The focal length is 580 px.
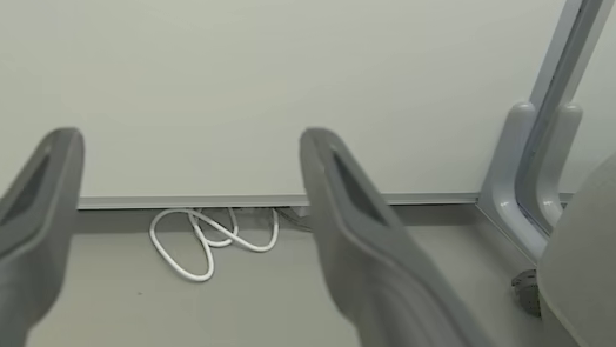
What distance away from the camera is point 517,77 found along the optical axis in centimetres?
87.2

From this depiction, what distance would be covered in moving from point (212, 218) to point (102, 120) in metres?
0.263

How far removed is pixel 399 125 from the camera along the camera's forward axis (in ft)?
2.829

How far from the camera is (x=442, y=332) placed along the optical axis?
67 millimetres

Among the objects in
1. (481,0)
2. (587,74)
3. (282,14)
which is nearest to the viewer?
(282,14)

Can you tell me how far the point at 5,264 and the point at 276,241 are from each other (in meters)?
0.842

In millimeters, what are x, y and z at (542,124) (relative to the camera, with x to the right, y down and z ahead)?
(354, -79, 943)

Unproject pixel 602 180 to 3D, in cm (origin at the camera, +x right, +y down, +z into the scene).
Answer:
(30.9, 0.5, 67.0)

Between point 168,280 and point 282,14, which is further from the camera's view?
point 168,280

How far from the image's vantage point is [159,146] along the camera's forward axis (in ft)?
2.521

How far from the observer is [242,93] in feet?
2.493

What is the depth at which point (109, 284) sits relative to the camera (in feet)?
2.506

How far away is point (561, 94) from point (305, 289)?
47.7 centimetres

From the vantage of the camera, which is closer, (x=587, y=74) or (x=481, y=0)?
(x=481, y=0)

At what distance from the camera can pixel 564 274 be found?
2.297 ft

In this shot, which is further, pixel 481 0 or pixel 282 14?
pixel 481 0

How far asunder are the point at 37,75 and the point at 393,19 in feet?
1.519

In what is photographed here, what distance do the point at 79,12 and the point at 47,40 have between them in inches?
2.10

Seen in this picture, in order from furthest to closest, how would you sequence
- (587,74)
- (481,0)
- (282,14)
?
(587,74)
(481,0)
(282,14)

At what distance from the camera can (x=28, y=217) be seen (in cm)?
8.2

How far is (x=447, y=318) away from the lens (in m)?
0.069

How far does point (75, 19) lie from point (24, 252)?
0.641 m

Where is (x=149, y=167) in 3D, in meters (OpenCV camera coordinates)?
(-0.219, -0.007, 0.784)
